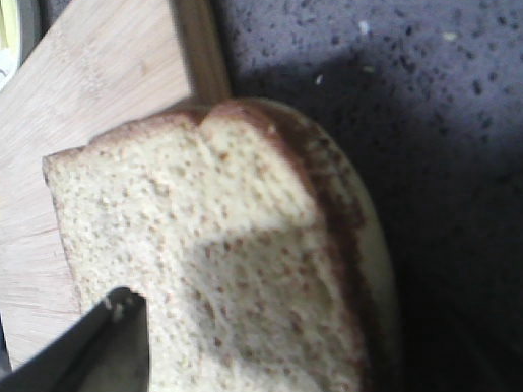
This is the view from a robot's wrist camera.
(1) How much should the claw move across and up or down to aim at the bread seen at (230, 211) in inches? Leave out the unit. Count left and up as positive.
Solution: 0, 1
